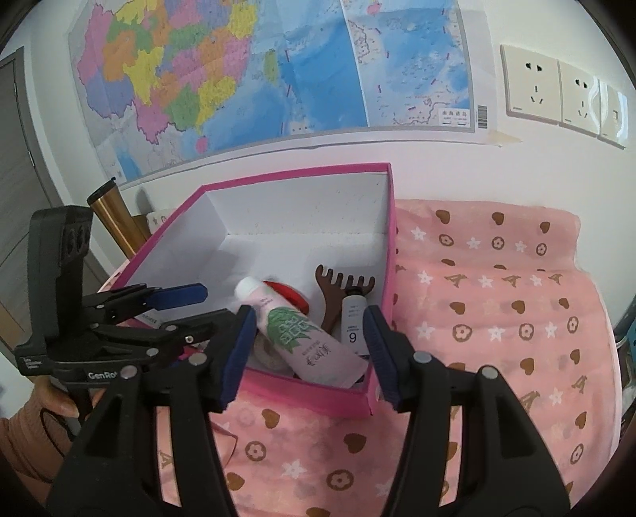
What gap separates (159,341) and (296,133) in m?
0.289

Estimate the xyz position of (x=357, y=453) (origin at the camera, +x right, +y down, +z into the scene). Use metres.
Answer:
(0.040, 0.164, 0.144)

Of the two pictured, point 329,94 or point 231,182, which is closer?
point 329,94

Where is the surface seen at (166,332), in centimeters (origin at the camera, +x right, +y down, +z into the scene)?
(-8.4, 4.9, 12.2)

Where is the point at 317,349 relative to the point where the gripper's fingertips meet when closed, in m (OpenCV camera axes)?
(0.006, 0.041, 0.049)

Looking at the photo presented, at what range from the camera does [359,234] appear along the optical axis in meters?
0.337

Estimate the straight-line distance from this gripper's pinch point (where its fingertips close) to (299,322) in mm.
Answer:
73

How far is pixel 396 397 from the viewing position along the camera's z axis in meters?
0.064

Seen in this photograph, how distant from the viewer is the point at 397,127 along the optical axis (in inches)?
9.84

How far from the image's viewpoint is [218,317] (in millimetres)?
154

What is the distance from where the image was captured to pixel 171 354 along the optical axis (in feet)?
0.368

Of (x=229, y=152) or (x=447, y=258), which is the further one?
(x=229, y=152)

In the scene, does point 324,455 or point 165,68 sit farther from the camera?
point 165,68

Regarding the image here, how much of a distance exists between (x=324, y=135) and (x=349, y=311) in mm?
216

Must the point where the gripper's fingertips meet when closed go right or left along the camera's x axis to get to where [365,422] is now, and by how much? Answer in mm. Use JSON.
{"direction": "right", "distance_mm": 47}

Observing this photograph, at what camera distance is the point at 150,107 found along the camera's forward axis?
34.0 centimetres

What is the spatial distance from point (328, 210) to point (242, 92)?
0.210m

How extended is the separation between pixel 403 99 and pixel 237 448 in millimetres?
396

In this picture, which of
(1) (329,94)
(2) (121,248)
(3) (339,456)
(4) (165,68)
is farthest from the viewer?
(2) (121,248)

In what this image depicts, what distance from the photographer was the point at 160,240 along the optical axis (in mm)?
294

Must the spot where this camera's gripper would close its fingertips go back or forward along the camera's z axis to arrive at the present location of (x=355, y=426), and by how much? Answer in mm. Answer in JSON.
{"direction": "forward", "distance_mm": 34}

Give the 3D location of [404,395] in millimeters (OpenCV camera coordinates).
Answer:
(30, 45, 62)

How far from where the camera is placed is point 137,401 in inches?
1.99

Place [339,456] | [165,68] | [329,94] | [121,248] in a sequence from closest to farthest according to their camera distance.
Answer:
[339,456], [329,94], [165,68], [121,248]

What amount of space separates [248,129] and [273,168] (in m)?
0.072

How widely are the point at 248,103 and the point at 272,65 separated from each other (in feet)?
0.226

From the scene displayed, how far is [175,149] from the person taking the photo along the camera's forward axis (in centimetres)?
39.1
